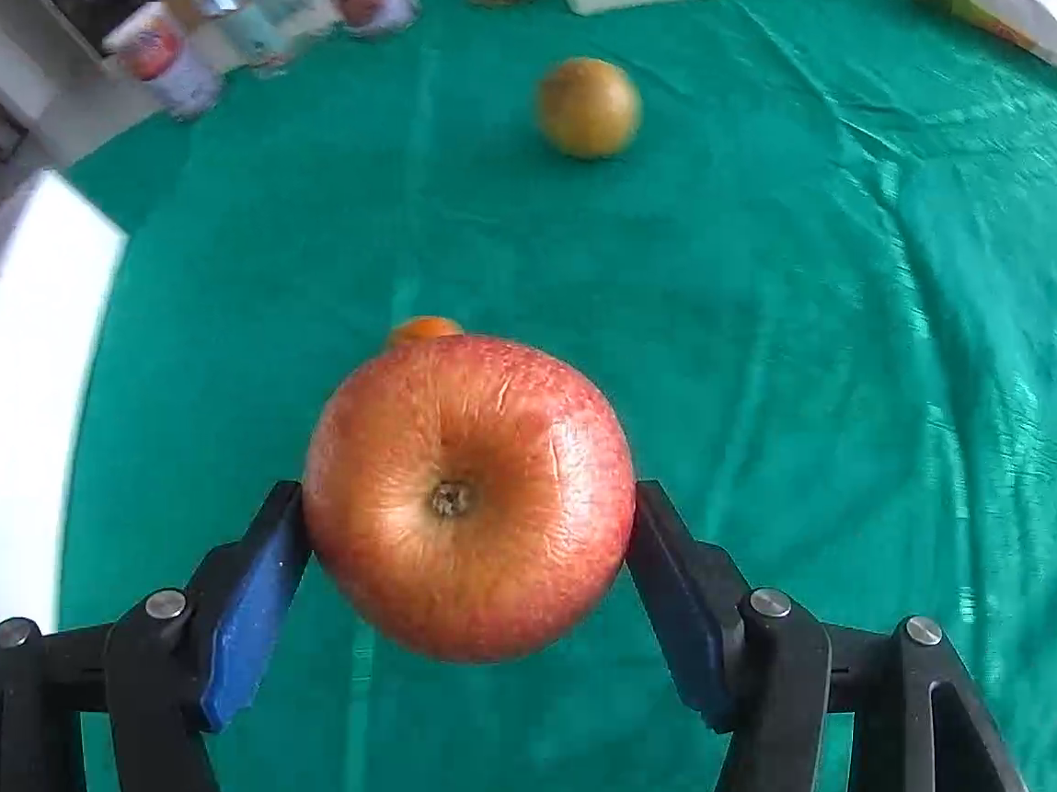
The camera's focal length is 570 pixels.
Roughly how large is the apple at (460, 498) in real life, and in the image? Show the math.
True size ≈ 5.7 cm
Edges: (304, 498), (634, 498)
Apparent size = 634 - 304 = 330 px
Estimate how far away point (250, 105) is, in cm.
44.7
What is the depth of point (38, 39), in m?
2.716
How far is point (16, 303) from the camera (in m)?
0.303
